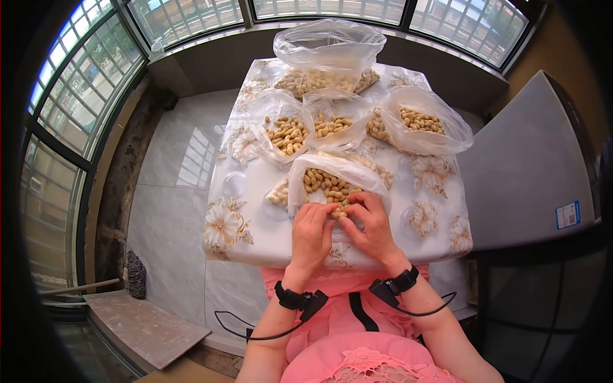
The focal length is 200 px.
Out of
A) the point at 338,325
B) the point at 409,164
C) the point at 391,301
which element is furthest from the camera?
the point at 409,164

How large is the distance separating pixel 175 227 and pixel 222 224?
83.0 cm

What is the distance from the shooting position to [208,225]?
0.389 m

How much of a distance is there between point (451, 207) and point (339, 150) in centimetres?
31.2

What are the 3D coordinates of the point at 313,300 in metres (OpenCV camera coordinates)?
(-0.007, 0.213, 0.324)

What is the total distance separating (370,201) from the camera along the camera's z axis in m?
0.349

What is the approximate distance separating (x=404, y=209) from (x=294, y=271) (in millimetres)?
264

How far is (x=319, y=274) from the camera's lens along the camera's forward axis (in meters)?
0.444

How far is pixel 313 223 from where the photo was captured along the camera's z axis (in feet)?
1.084

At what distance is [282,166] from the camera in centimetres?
41.1

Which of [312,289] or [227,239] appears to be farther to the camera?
[312,289]

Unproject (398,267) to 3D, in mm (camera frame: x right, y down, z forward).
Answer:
(150, 149, 320)

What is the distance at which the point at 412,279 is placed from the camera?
0.304 metres

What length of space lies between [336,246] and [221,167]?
0.319 metres

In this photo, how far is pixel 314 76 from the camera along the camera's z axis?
47.3cm

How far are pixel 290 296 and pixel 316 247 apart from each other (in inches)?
4.16

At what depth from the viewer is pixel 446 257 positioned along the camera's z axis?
0.375 m

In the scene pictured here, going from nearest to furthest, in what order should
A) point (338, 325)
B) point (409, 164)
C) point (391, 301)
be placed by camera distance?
point (391, 301), point (338, 325), point (409, 164)

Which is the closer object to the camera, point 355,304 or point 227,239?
point 227,239

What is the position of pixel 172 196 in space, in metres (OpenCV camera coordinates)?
(-0.898, 0.058, 0.970)

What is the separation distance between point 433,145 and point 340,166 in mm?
217

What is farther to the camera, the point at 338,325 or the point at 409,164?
the point at 409,164

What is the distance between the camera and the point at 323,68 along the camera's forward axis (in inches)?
14.63
